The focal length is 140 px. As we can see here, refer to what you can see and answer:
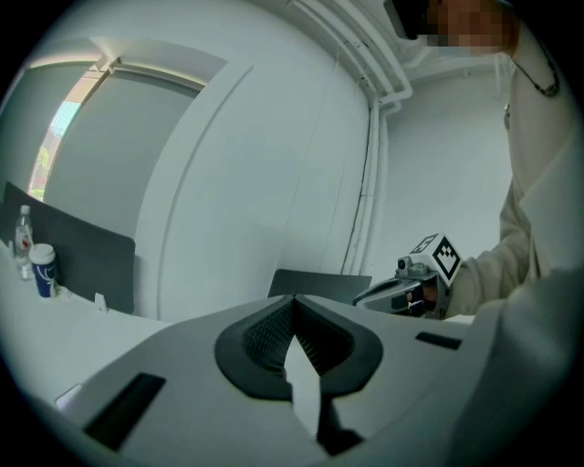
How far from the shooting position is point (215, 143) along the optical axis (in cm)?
40.7

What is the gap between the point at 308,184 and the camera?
0.665 metres

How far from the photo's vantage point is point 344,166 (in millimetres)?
817

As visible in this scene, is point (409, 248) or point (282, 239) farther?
point (409, 248)

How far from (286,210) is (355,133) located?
2.869 ft

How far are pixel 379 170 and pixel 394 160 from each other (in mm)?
234

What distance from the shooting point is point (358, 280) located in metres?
0.765

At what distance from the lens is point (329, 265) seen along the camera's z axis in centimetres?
82.9

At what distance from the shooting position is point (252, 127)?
0.471 m

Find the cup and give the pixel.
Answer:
(41, 269)

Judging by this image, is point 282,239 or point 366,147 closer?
point 282,239

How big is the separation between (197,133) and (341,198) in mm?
796

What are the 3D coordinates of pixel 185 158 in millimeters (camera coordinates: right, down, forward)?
(-340, -232, 342)

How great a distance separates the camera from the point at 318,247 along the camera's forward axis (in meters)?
0.752

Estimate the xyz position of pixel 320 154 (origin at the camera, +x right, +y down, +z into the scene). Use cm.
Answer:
(15.5, -42.1, 69.2)

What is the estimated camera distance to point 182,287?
1.287ft

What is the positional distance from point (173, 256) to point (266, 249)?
13.89 inches

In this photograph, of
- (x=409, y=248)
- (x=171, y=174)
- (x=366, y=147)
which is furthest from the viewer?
(x=366, y=147)
